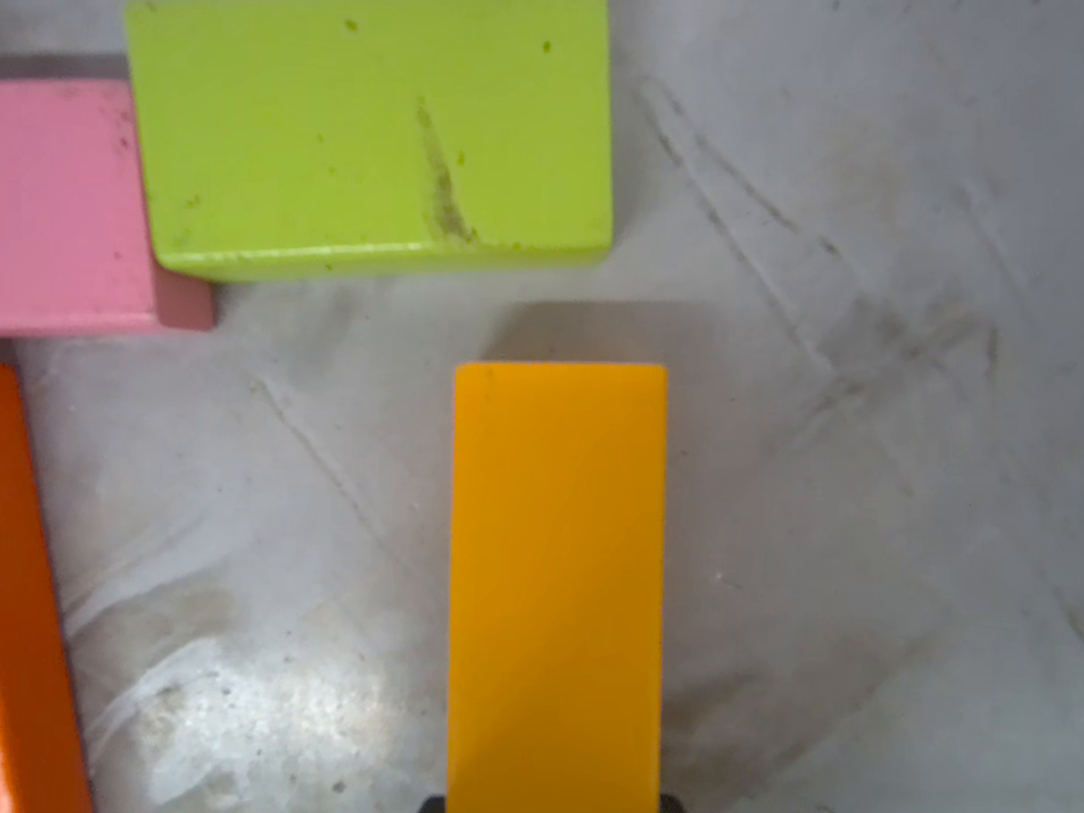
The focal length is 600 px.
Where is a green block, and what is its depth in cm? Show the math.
Pixel: (376, 130)
Edge pixels: (140, 141), (608, 119)
Apparent size = √((608 − 140)² + (141 − 119)²) = 469 px
Physical size ≈ 6.0 cm
Depth = focal length × physical size / apparent size = 600 × 6.0 / 469 = 7.7 cm
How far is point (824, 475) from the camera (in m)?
0.099
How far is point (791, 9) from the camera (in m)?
0.088
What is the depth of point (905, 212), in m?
0.093
